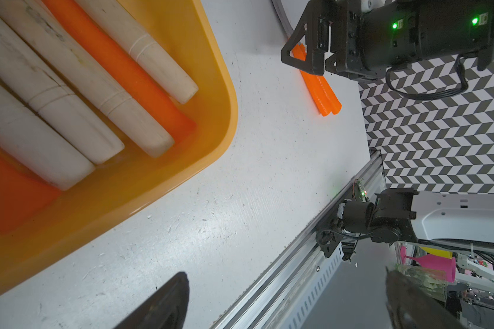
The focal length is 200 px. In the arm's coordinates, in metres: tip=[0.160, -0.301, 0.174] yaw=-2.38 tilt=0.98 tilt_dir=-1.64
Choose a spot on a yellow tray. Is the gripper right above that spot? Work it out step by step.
Yellow tray: at (133, 179)
Going straight down, the gripper lands at: (160, 228)
Error right in the image: about -0.031 m
Error up in the image: about 0.045 m
Image right, in the arm's axes = (cos(yaw), sin(yaw)) = (cos(-2.38), sin(-2.38)) = (-0.724, -0.690)
Image up, in the arm's axes = (-sin(yaw), cos(yaw)) = (0.690, -0.724)
Move = error right * image right + error up * image up = -0.031 * (-0.724, -0.690) + 0.045 * (0.690, -0.724) = (0.053, -0.011) m
Goal = tip + move = (0.160, -0.301) + (0.053, -0.011) = (0.213, -0.312) m
Distance to move = sqrt(0.053^2 + (-0.011)^2) = 0.054 m
Lined up (within 0.02 m)? 0.054 >= 0.02, so no
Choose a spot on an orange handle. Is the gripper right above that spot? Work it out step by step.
Orange handle: at (75, 21)
Going straight down, the gripper lands at: (160, 228)
Error right in the image: about -0.074 m
Error up in the image: about 0.146 m
Image right, in the arm's axes = (cos(yaw), sin(yaw)) = (cos(-2.38), sin(-2.38)) = (-0.724, -0.690)
Image up, in the arm's axes = (-sin(yaw), cos(yaw)) = (0.690, -0.724)
Move = error right * image right + error up * image up = -0.074 * (-0.724, -0.690) + 0.146 * (0.690, -0.724) = (0.154, -0.055) m
Goal = tip + move = (0.160, -0.301) + (0.154, -0.055) = (0.314, -0.356) m
Distance to move = sqrt(0.154^2 + (-0.055)^2) = 0.164 m
Lined up (within 0.02 m)? 0.164 >= 0.02, so no
